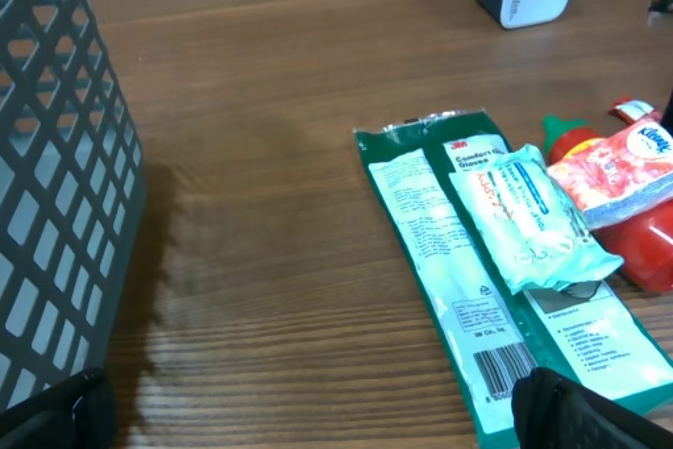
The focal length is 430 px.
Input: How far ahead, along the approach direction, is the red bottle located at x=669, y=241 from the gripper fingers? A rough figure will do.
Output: About 7in, forward only.
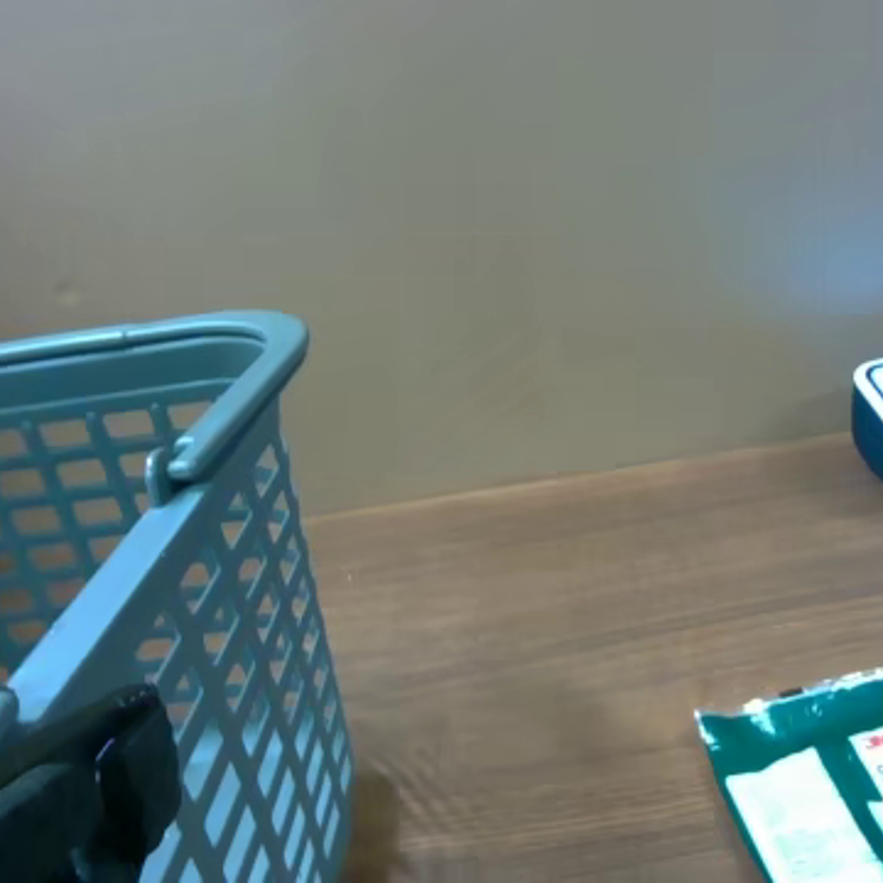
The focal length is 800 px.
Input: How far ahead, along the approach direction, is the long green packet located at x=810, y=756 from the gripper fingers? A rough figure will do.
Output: About 9in, forward only.
